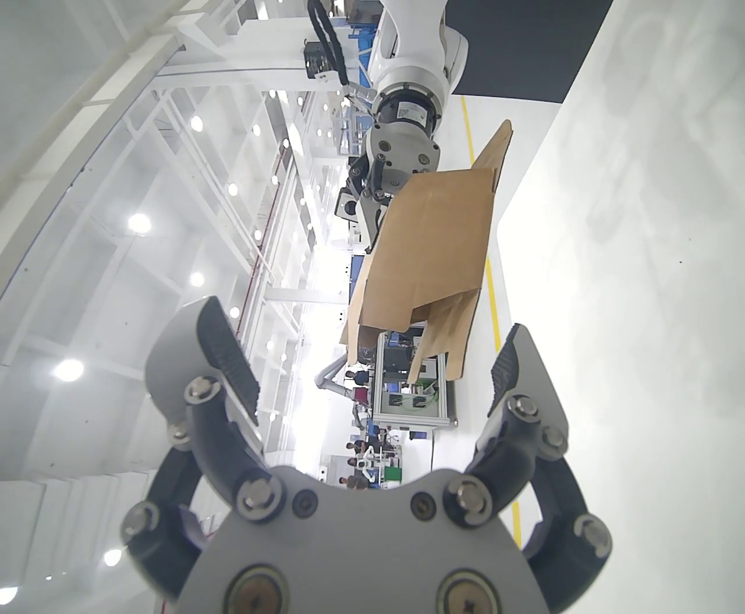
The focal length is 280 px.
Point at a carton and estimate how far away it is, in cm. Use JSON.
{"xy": [435, 243], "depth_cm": 19.6}
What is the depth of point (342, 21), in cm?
493.1
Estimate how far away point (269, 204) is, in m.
6.903
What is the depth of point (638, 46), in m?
0.265
